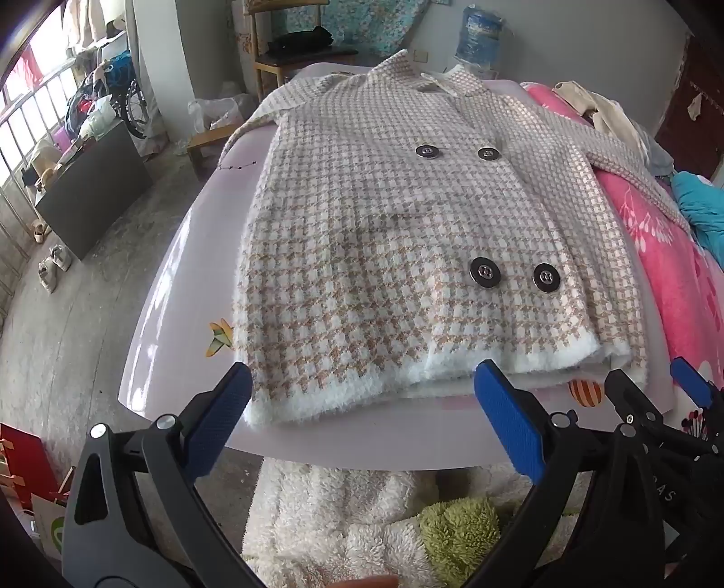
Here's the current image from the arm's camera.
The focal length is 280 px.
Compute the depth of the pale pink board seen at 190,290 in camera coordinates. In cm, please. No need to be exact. About 22 cm.
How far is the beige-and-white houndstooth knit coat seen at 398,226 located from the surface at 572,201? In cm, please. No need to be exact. About 25 cm.
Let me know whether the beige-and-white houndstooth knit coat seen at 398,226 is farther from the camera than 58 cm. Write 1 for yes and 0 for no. 0
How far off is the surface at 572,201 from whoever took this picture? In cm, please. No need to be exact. About 28 cm.
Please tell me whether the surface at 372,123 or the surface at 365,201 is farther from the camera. The surface at 372,123.
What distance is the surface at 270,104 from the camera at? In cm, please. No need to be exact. About 38 cm.
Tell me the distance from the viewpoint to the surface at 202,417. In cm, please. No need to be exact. About 6 cm.
